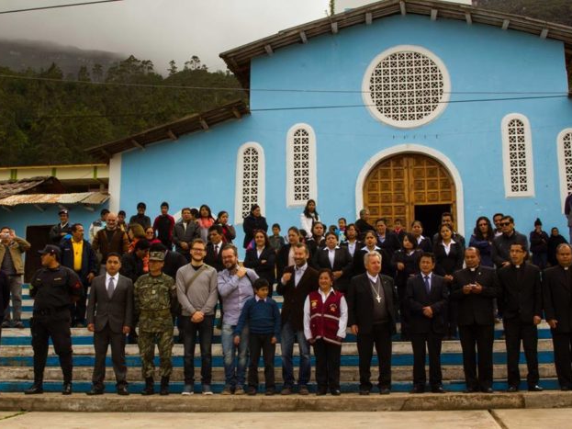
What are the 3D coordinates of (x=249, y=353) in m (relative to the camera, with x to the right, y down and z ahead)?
(-0.48, 1.82, 8.73)

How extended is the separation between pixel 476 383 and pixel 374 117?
401 inches

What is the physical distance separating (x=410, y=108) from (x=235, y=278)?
9.82 m

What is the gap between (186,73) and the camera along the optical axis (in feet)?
219

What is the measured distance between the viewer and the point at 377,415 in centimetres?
720

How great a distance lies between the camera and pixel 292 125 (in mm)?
17424

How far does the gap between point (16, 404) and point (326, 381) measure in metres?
3.76

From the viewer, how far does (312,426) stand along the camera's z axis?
652cm

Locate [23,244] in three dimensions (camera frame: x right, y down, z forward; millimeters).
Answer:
(-4429, 511, 11214)

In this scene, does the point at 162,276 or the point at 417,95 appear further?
the point at 417,95

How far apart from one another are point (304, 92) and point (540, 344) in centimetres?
1003

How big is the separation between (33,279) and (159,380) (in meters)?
2.17

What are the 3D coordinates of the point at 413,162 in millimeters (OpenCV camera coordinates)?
(3267, -1340, 17106)

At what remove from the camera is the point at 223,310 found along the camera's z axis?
350 inches

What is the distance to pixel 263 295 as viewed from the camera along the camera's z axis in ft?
28.3

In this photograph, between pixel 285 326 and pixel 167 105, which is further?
pixel 167 105

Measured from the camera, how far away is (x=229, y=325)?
8721 millimetres

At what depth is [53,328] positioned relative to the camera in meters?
8.51

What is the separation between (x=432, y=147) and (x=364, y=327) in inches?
373

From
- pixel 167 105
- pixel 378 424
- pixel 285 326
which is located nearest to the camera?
pixel 378 424

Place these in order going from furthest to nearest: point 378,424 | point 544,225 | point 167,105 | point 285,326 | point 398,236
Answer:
point 167,105 → point 544,225 → point 398,236 → point 285,326 → point 378,424

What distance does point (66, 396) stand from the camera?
805 centimetres

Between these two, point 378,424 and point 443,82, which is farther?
point 443,82
